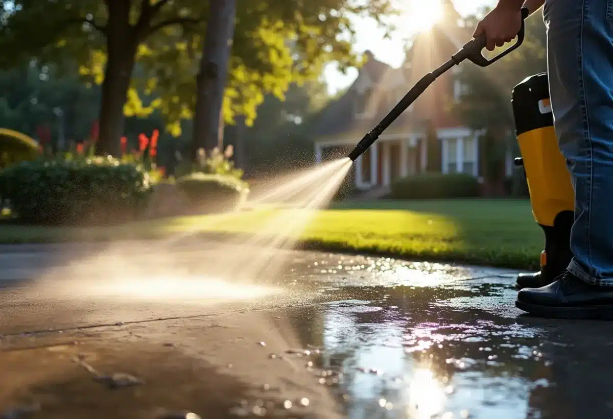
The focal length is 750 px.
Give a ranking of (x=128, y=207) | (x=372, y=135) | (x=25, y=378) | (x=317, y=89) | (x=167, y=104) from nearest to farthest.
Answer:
1. (x=25, y=378)
2. (x=372, y=135)
3. (x=128, y=207)
4. (x=167, y=104)
5. (x=317, y=89)

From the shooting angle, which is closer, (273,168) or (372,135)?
(372,135)

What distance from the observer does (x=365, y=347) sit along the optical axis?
206 cm

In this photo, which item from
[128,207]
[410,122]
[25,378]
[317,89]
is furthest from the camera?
[317,89]

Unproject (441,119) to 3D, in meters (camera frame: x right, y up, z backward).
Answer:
(5.82, 3.89, -32.41)

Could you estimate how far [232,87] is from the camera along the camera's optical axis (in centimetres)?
2053

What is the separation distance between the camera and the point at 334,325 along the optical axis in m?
2.39

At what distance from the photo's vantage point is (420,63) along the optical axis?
31.9 metres

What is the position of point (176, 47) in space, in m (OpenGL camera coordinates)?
(-3.58, 4.46, -20.66)

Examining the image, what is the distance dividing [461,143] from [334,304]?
1164 inches

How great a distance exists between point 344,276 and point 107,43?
15.1m

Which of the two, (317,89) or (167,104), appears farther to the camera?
(317,89)

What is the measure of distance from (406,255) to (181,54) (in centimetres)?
1622

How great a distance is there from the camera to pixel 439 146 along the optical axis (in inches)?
1256

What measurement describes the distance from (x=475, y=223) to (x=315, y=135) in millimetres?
27265

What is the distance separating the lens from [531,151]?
10.4 feet

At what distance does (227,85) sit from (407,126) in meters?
14.5

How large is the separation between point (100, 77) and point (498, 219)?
47.8ft

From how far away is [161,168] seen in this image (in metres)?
14.6

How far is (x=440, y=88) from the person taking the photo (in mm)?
32031

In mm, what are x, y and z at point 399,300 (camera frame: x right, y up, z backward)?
(367, -360, -2953)

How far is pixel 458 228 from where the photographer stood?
8766 millimetres

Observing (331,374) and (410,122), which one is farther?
(410,122)
